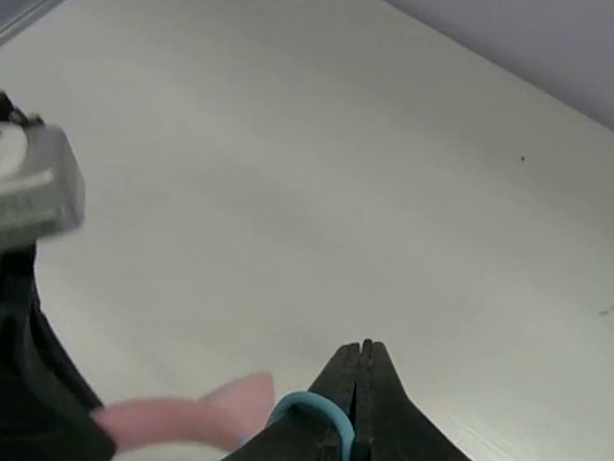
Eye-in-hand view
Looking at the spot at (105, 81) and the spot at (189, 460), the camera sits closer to the spot at (189, 460).
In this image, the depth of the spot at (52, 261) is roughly 58.2 cm.
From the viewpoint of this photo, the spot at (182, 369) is 53.0 cm away.
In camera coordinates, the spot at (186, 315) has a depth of 55.4 cm.
